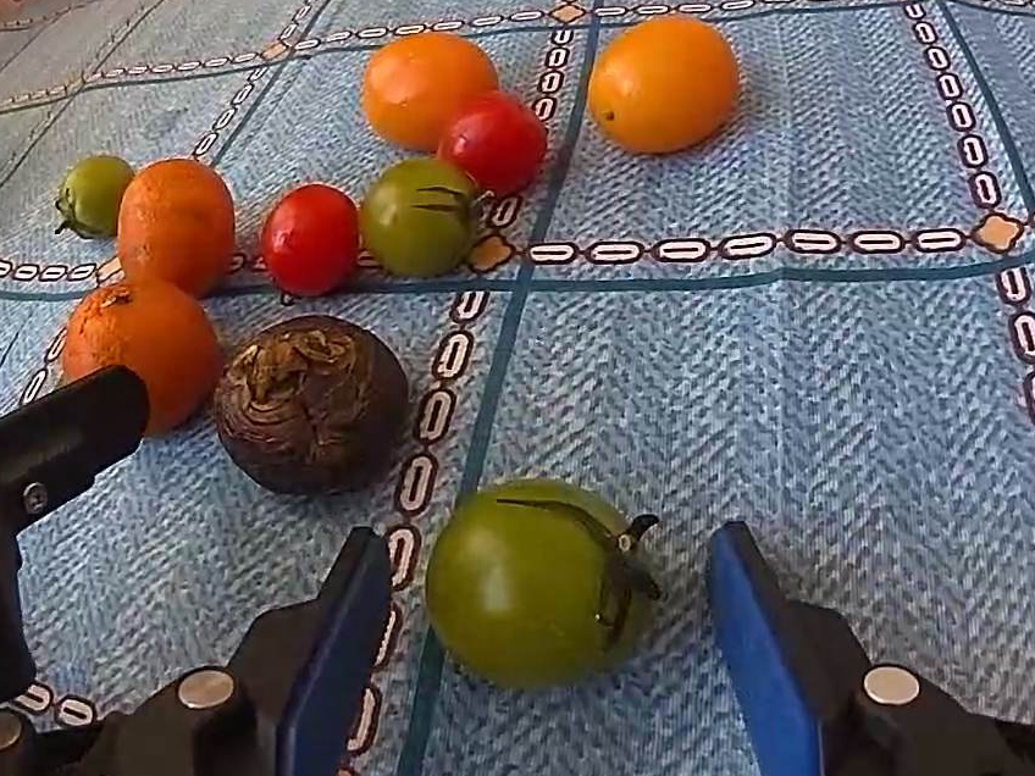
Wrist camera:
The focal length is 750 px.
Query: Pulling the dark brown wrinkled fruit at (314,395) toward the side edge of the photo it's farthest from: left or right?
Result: Right.
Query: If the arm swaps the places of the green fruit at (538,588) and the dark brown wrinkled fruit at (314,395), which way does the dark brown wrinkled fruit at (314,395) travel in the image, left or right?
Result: Right.
